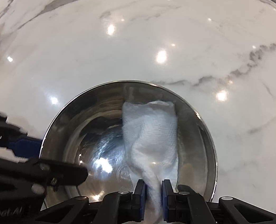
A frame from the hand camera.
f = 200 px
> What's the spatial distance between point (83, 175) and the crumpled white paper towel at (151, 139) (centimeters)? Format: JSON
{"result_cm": 5.5}
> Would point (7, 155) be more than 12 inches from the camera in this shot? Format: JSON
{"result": false}
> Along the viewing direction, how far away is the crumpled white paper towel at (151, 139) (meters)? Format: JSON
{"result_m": 0.138}
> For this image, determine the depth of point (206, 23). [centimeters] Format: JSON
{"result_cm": 26.2}
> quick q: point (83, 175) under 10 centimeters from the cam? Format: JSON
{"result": false}
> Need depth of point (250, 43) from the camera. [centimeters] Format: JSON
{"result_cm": 24.5}
